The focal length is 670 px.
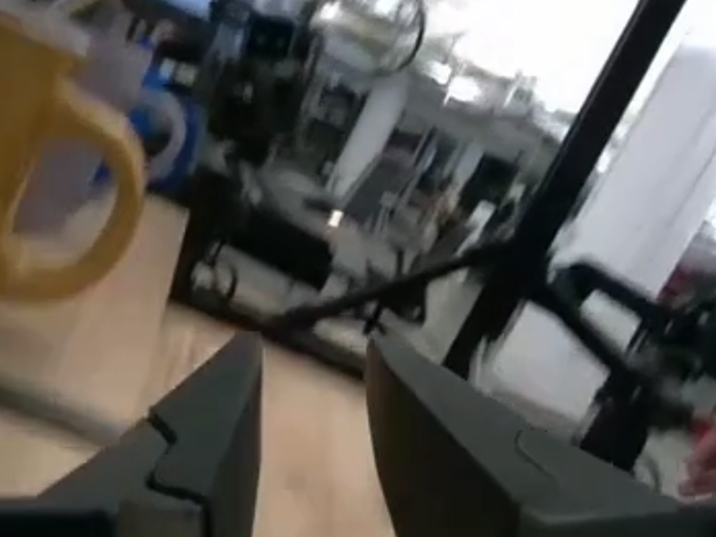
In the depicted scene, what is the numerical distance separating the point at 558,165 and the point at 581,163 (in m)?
0.02

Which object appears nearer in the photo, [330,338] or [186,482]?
[186,482]

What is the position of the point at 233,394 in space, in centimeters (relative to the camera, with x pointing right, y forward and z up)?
(-1.5, 8.1, -1.5)

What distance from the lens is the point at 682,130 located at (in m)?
3.39

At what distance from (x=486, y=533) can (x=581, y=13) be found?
4.24 meters

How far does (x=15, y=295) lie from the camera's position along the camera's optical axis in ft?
0.64

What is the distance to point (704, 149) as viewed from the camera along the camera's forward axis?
3.36 meters

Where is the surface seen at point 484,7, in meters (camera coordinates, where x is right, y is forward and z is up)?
(0.707, 3.900, 1.494)

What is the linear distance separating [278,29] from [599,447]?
65.7 centimetres

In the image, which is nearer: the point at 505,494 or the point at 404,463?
the point at 505,494

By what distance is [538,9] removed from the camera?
3.88m

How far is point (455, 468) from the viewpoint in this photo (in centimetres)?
7.4

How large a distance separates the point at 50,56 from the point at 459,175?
12.280 ft

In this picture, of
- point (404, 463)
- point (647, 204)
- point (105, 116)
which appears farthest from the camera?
point (647, 204)

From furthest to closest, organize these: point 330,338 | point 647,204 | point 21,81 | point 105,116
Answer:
point 647,204
point 330,338
point 105,116
point 21,81

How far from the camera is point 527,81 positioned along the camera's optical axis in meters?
3.96

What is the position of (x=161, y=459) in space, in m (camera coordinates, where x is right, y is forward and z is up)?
(-0.019, 0.063, -0.019)

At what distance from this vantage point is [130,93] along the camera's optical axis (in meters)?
0.31

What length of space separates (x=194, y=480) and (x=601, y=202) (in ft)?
12.28

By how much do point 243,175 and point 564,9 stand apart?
11.982 feet

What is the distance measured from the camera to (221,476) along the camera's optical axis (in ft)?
0.21

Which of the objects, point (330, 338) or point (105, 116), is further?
point (330, 338)

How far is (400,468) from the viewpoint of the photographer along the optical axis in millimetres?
91
